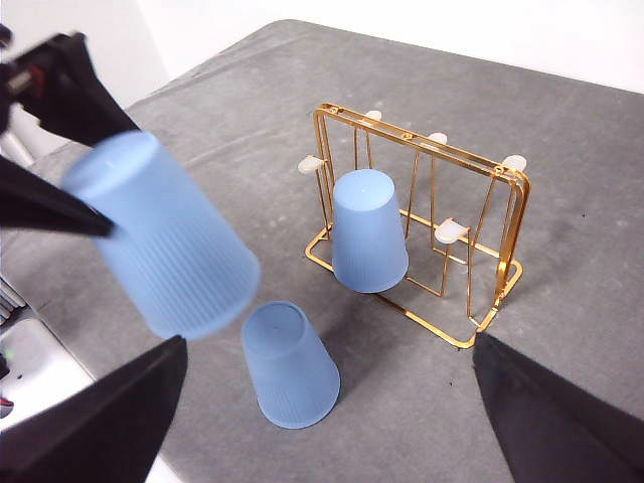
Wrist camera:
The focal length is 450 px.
Q: How far left or right should I steer the arm to line up with the pale blue ribbed plastic cup at 184,267? No need to be exact.
A: left by 8 centimetres
Q: What forward distance along the gripper's pointing direction separates the fingertips from the pale blue ribbed plastic cup at 184,267? No need to be exact.
A: 11 centimetres
